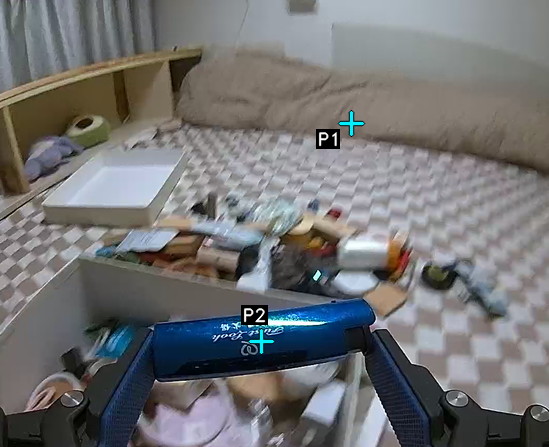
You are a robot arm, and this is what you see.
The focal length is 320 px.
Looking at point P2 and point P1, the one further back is point P1.
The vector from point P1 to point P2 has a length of 1023 mm.
